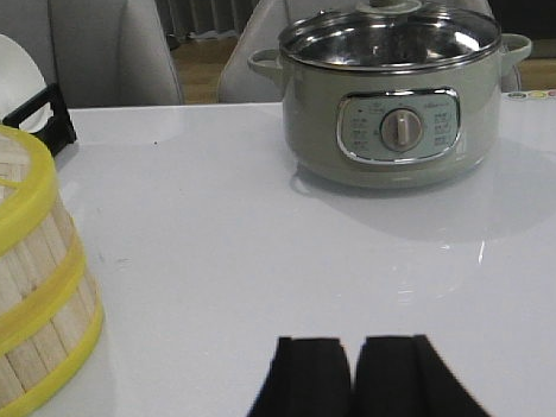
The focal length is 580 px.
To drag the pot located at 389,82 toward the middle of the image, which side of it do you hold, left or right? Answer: left
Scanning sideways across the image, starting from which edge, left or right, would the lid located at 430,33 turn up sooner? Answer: right
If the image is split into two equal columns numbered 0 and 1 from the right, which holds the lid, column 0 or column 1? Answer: column 0
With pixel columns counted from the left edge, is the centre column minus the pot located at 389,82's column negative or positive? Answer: negative
